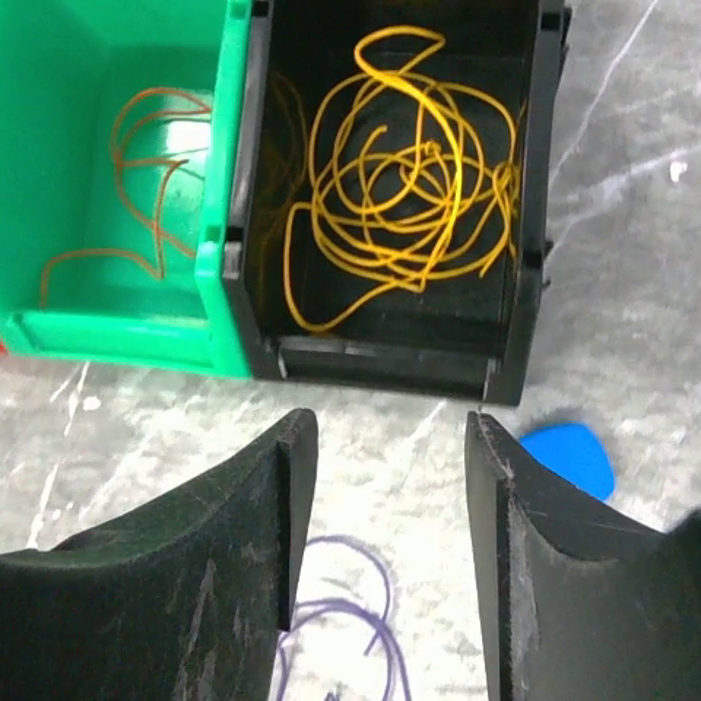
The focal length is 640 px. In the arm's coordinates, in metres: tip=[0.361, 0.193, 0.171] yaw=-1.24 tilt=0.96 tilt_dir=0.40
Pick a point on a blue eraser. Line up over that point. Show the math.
Blue eraser: pixel (564, 446)
Where the gripper would land: (441, 413)
Gap right in the image ≈ 0.056 m
Gap up in the image ≈ -0.015 m
Image right, in the arm's axes = (cos(yaw), sin(yaw)) = (cos(-1.24), sin(-1.24)) = (0.325, -0.946)
Image up, in the arm's axes = (-sin(yaw), cos(yaw)) = (0.946, 0.325)
Move = gap right · image right + gap up · image up = 0.056 · (0.325, -0.946) + (-0.015) · (0.946, 0.325) = (0.004, -0.058) m
New position = tip + move = (0.361, 0.193) + (0.004, -0.058) = (0.365, 0.135) m
Length of the move = √(0.004² + (-0.058)²) = 0.058 m
Lined up to begin with (within 0.02 m)? 0.058 ≥ 0.02, so no
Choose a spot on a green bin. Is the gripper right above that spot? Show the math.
Green bin: pixel (60, 54)
Where the gripper would land: (441, 413)
Gap right in the image ≈ -0.177 m
Gap up in the image ≈ 0.171 m
Image right, in the arm's axes = (cos(yaw), sin(yaw)) = (cos(-1.24), sin(-1.24)) = (0.325, -0.946)
Image up, in the arm's axes = (-sin(yaw), cos(yaw)) = (0.946, 0.325)
Move = gap right · image right + gap up · image up = -0.177 · (0.325, -0.946) + 0.171 · (0.946, 0.325) = (0.104, 0.223) m
New position = tip + move = (0.361, 0.193) + (0.104, 0.223) = (0.465, 0.416) m
Length of the move = √(0.104² + 0.223²) = 0.246 m
Lined up (within 0.02 m)? 0.246 ≥ 0.02, so no
